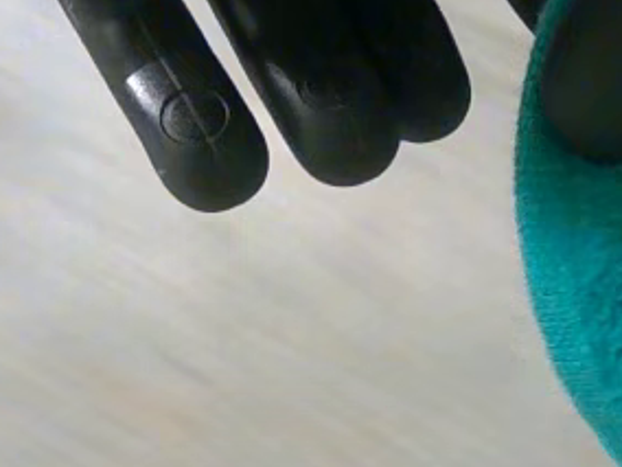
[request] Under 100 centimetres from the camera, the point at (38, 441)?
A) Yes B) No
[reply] A)
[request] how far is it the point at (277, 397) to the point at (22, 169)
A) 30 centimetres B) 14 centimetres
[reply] A)
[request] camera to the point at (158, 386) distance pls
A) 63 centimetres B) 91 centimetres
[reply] A)
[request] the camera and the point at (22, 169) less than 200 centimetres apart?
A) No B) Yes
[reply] B)
